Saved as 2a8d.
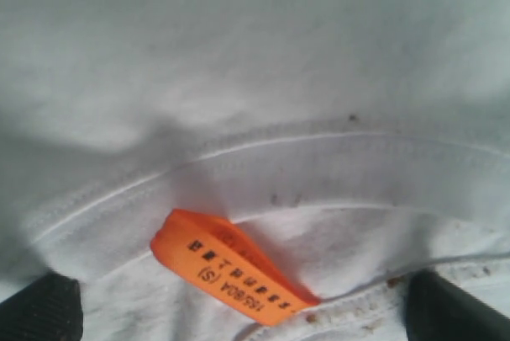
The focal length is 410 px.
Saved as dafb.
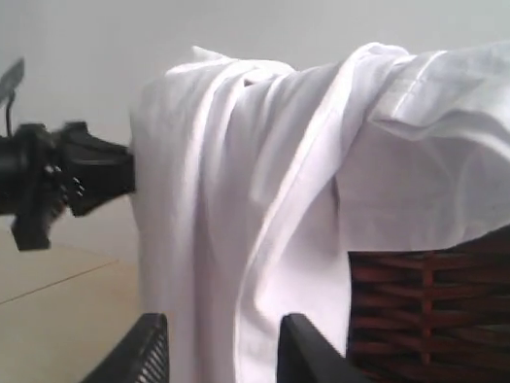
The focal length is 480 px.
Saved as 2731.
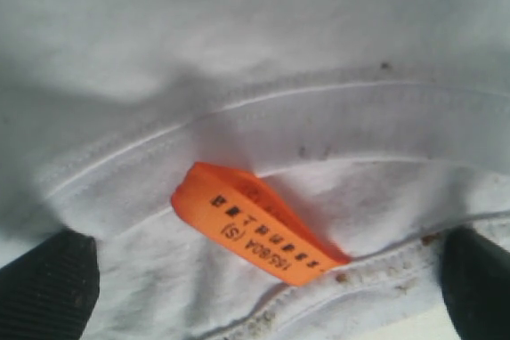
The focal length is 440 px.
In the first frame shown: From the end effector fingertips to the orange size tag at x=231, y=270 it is 2.0 centimetres.
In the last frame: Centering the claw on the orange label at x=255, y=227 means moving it 0.3 centimetres to the left and 1.6 centimetres up.
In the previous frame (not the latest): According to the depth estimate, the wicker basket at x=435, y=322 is 23.1 centimetres from the camera.
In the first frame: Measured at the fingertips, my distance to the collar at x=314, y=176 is 4.6 centimetres.
